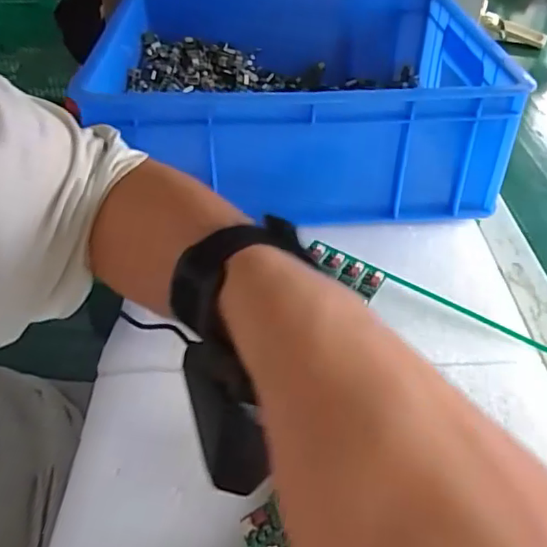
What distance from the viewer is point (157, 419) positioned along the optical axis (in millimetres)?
339

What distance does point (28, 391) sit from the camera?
0.498 metres

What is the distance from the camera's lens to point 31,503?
0.443 metres

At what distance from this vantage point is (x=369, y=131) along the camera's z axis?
1.273ft

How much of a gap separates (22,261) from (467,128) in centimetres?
30.7

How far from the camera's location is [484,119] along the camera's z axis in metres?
0.383

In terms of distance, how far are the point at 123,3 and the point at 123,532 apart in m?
0.460

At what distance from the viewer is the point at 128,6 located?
52.3 cm

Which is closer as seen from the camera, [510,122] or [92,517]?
[92,517]

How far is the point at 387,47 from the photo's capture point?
58.9cm

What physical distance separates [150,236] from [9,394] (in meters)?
0.283

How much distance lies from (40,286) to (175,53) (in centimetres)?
32.7

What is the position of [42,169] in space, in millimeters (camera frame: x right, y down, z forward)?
(-111, -54, 266)

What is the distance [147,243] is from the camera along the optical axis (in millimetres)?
275

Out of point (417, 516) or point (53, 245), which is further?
point (53, 245)

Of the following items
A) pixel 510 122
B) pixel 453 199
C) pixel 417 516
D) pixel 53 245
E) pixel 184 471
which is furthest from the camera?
pixel 453 199

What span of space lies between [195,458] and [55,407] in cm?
23.0

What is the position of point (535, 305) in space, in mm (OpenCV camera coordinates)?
(208, 20, 436)

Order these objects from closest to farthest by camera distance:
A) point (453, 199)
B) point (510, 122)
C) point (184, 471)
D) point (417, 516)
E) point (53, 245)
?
point (417, 516), point (53, 245), point (184, 471), point (510, 122), point (453, 199)

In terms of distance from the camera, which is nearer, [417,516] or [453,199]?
[417,516]

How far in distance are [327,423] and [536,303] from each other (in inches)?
13.35

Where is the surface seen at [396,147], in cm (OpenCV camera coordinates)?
(9.5, -9.9, 40.2)

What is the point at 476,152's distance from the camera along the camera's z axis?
16.21 inches
